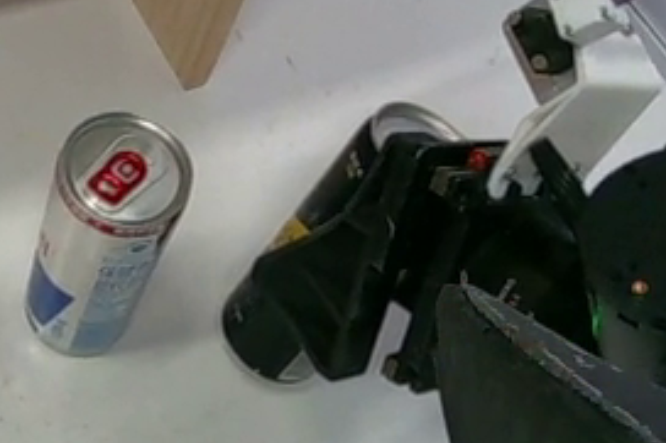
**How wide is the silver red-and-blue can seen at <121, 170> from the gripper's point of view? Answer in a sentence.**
The silver red-and-blue can seen at <121, 170> measures 1.9 inches across.

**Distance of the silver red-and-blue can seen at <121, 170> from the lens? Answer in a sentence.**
Along the camera's viewing axis, the silver red-and-blue can seen at <121, 170> is 14.4 inches out.

